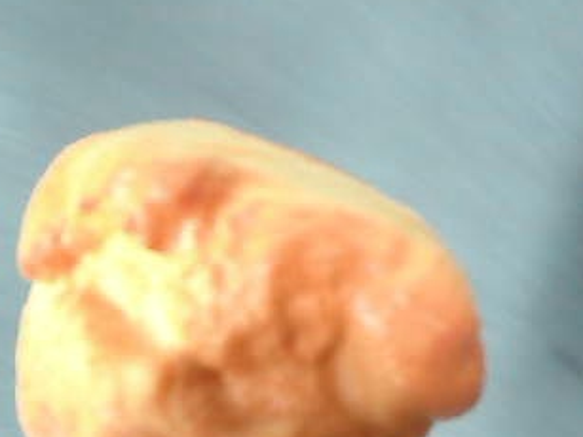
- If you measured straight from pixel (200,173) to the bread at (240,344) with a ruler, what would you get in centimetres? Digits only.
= 1.8
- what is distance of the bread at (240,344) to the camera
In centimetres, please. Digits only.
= 7.9
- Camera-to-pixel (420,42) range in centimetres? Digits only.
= 29.2
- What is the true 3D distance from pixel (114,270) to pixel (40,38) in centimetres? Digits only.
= 28.3
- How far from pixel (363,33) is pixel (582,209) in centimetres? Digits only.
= 9.2
